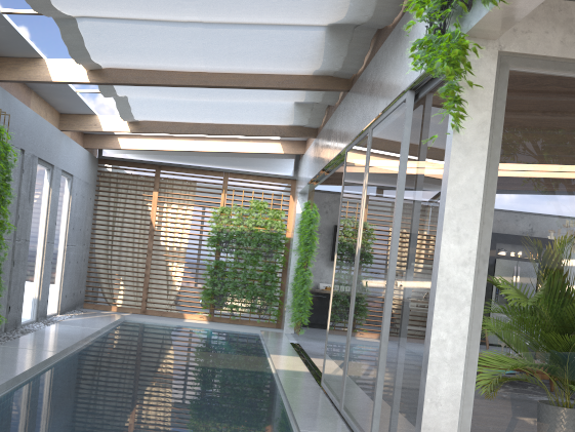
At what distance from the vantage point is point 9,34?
9466 millimetres

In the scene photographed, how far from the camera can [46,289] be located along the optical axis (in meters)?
14.5

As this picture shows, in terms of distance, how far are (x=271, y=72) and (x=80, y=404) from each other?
466 centimetres

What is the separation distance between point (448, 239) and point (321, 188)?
1535 cm

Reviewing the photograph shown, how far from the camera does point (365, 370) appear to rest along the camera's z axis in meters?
7.39

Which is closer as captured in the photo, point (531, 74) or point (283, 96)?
point (531, 74)

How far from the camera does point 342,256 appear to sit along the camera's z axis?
32.0 ft

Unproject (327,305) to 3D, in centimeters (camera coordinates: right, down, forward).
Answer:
(87, 195, 1979)

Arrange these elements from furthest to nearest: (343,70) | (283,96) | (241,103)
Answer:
(241,103) → (283,96) → (343,70)

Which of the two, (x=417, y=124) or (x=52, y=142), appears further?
(x=52, y=142)

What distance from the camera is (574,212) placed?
17.4ft

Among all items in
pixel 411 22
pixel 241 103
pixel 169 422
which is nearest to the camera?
pixel 411 22

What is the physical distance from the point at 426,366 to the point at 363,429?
7.05 feet

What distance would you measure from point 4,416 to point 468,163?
13.4 ft

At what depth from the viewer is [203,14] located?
784cm

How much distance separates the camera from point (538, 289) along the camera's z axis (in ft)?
17.3

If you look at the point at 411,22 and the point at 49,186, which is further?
the point at 49,186

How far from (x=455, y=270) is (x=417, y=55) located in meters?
1.24

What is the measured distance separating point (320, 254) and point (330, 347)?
10.5m

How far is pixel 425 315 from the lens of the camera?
5.81 m

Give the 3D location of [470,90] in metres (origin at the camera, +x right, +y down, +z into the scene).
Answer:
(1.03, -0.70, 5.25)

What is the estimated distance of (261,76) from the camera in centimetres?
1073

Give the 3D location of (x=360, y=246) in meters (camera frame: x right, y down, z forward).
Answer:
(0.68, 0.29, 8.51)
